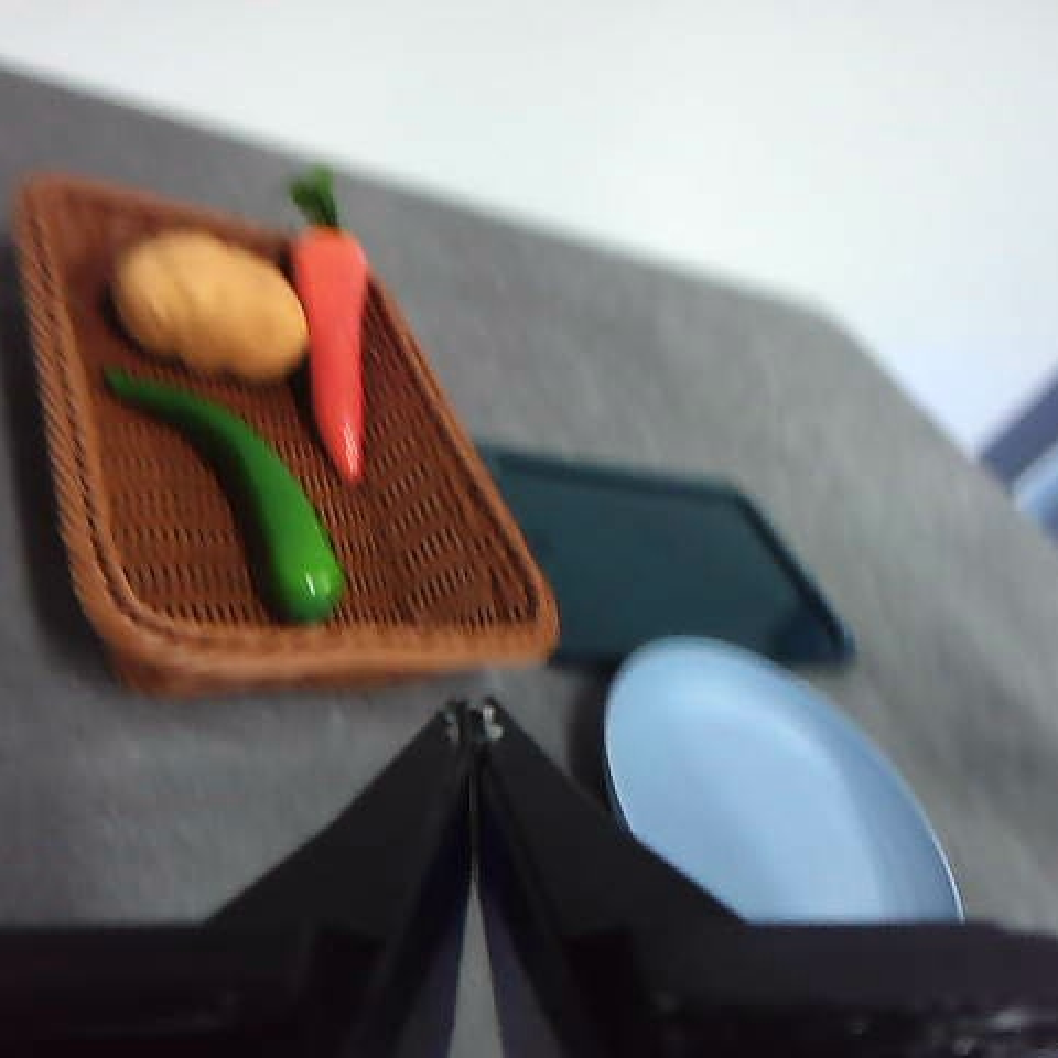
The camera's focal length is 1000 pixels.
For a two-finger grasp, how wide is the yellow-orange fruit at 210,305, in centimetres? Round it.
6 centimetres
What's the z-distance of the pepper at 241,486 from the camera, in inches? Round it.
17 inches
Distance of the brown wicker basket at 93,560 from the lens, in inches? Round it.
13 inches
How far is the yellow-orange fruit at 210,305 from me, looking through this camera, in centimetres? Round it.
47 centimetres
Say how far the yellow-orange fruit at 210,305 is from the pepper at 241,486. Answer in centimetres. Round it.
10 centimetres
